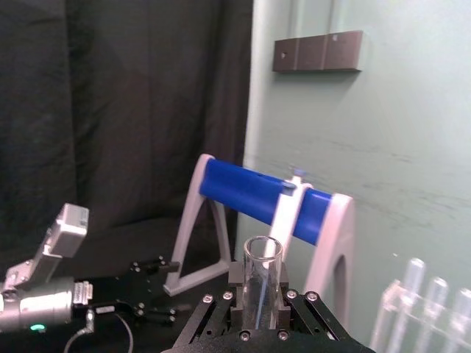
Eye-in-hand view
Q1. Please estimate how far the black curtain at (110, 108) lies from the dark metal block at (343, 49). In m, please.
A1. 0.595

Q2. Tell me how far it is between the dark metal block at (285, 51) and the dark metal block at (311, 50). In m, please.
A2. 0.087

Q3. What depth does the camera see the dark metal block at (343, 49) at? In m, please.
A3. 0.703

